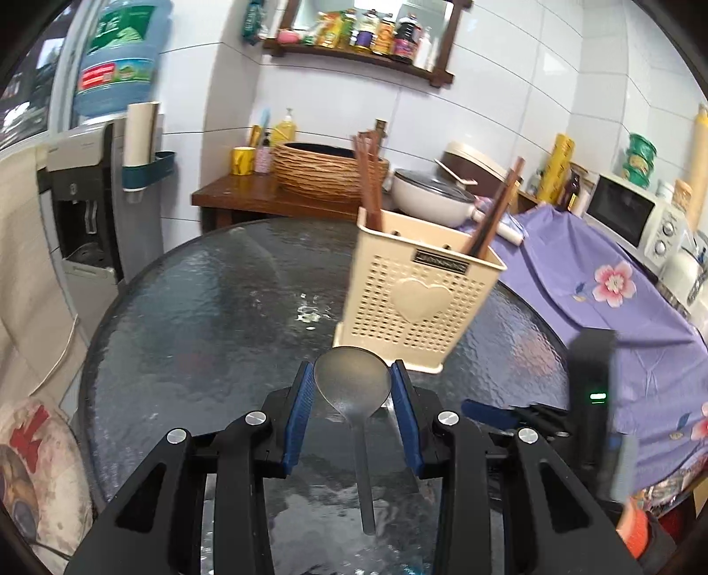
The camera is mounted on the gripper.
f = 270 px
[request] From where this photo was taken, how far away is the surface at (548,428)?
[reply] 151 millimetres
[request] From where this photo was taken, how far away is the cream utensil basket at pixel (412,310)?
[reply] 256 millimetres
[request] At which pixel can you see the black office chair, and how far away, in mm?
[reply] not visible
